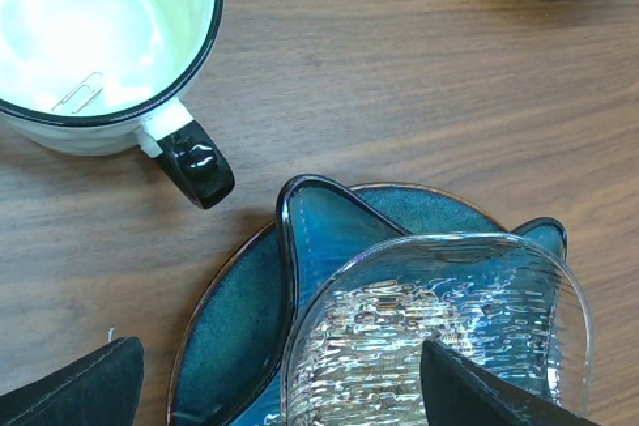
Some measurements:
**Is the cream cup at <52, 39> down or up from the dark teal star-shaped plate at <235, 341>, going by the image?
[A] down
[B] up**
B

**Which way across the photo must the dark teal star-shaped plate at <235, 341> be dragged so that it reaches the cream cup at <52, 39>? Select right or left.
[A] right
[B] left**
B

